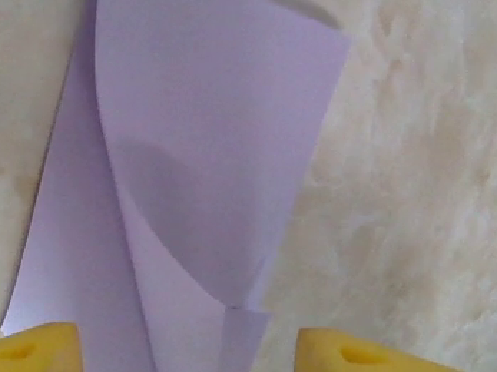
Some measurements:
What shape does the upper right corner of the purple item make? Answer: It makes a pointed, angular corner.
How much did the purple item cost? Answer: The photo can't show what it cost, so I can't tell.
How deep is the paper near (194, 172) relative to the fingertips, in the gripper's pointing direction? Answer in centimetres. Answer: 7.7cm
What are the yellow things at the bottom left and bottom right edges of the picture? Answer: They look like the fingers of the gripper that the camera is mounted on.
